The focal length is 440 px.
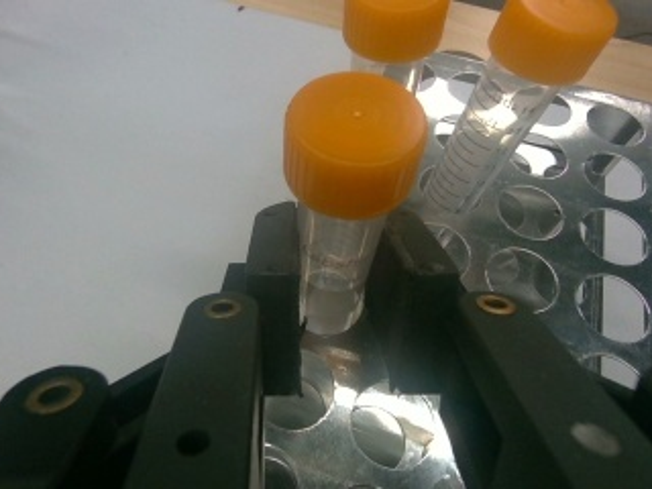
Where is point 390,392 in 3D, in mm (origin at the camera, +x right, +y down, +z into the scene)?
(13, 29, 89)

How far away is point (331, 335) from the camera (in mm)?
100

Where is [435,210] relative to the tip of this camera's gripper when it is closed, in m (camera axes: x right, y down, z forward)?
(0.029, -0.016, 0.016)

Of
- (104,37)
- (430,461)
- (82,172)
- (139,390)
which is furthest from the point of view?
(104,37)

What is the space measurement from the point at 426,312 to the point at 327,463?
4.2 centimetres

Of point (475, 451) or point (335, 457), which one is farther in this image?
point (335, 457)

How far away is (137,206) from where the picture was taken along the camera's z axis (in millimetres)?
210

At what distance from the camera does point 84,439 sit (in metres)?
0.05

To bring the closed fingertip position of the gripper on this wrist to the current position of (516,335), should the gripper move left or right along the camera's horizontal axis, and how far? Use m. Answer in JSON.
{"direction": "right", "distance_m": 0.026}

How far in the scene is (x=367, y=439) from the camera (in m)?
0.10

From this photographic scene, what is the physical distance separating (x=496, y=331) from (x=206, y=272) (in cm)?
14.9

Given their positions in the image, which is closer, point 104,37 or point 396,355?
point 396,355

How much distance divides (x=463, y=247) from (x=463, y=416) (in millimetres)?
60

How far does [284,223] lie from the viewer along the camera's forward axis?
0.09m

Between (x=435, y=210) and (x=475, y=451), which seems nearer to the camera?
(x=475, y=451)

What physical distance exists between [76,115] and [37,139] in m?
0.02

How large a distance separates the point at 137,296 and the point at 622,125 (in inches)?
7.69

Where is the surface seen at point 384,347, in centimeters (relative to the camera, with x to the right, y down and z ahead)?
(1.1, 2.0, 8.8)

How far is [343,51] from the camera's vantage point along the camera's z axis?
278 mm

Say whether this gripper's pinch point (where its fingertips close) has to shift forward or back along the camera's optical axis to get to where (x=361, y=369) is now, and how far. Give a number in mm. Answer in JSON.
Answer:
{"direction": "back", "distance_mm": 19}

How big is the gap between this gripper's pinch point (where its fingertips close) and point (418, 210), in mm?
33

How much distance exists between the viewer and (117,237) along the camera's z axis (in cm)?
20.0

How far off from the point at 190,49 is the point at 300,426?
251 mm

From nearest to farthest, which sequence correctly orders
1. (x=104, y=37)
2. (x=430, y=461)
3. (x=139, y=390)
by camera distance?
(x=139, y=390) < (x=430, y=461) < (x=104, y=37)

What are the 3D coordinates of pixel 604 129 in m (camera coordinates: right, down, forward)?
(0.095, -0.039, 0.156)

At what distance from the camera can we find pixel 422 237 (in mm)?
86

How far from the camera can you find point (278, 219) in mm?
91
